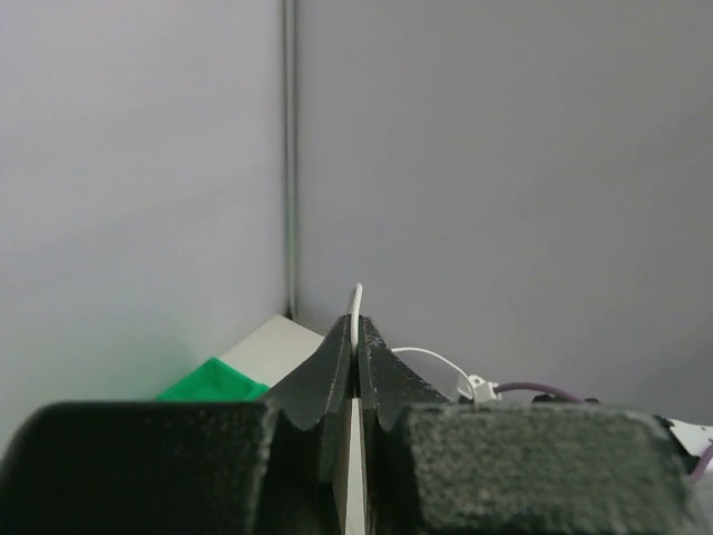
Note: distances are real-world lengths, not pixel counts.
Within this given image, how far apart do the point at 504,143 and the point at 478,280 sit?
26.3 cm

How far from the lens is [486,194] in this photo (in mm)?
771

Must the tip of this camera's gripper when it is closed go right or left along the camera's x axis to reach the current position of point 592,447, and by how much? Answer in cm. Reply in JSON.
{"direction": "right", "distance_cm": 1.9}

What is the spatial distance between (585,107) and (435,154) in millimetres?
250

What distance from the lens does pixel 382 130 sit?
0.82 metres

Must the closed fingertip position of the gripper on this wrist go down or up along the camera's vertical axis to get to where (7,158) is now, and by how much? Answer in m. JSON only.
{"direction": "up", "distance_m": 0.155}

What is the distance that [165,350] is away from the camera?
2.751 feet

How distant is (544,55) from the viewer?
2.089 feet

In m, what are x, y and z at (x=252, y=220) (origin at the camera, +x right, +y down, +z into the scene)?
(-0.227, -0.115, 0.928)

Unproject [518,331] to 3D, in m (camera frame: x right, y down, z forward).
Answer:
(0.311, 0.111, 0.850)

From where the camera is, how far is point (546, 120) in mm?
671

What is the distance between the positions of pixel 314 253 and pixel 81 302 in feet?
1.69

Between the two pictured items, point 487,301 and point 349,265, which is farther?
point 349,265

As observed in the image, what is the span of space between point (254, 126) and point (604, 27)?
0.59 meters

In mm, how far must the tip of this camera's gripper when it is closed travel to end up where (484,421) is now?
117

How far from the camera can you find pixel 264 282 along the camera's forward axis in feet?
3.43

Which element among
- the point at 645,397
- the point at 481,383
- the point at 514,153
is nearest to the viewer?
the point at 481,383

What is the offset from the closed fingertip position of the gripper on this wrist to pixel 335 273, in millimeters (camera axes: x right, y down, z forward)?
(-54, -19, 894)

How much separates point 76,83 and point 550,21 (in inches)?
25.47

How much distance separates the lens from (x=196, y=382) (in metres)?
0.89

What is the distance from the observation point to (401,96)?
778 mm

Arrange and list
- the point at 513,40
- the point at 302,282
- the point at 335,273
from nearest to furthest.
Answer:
the point at 513,40, the point at 335,273, the point at 302,282

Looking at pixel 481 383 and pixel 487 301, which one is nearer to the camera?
pixel 481 383

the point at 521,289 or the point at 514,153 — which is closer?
the point at 514,153

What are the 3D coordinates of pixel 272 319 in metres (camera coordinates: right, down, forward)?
(-0.221, 0.114, 1.116)

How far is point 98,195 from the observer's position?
2.049 ft

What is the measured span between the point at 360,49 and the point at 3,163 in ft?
1.87
